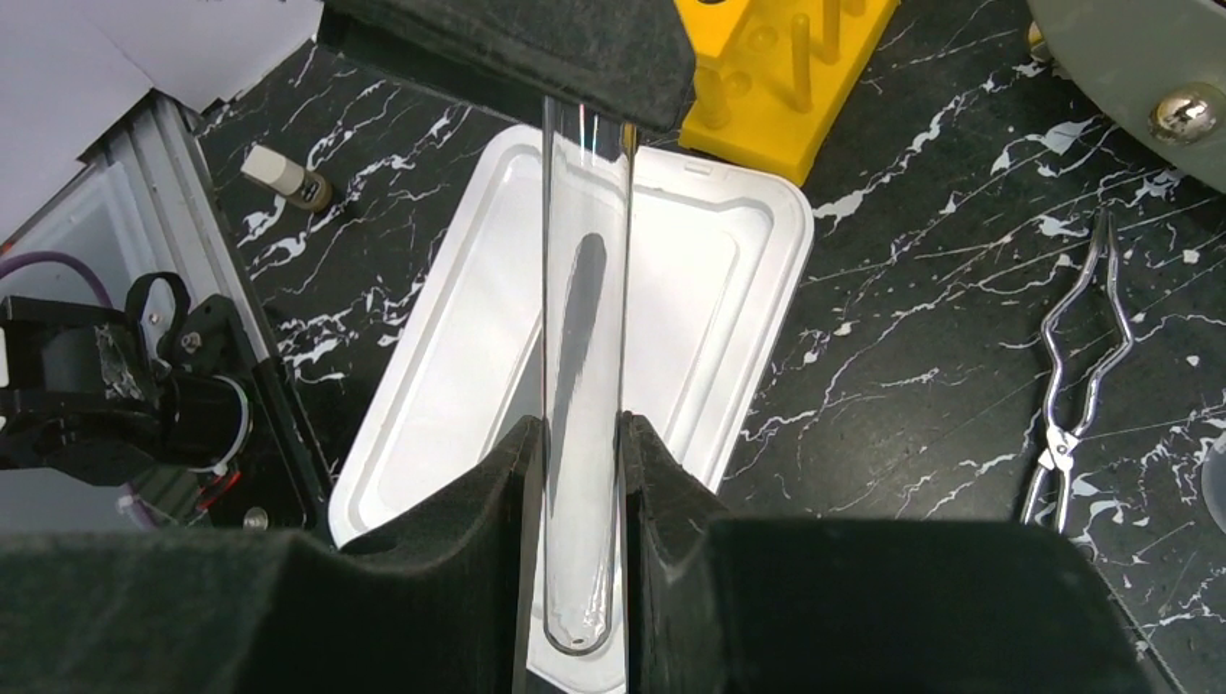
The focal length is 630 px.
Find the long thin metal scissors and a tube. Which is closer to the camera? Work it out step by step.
Long thin metal scissors: pixel (1061, 437), depth ~ 27.3 cm
Tube: pixel (589, 140), depth ~ 12.7 cm
Comparison: 12.7 < 27.3
Closer to the camera: tube
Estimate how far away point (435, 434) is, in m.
0.363
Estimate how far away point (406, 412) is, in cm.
37.4
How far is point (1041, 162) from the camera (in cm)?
31.1
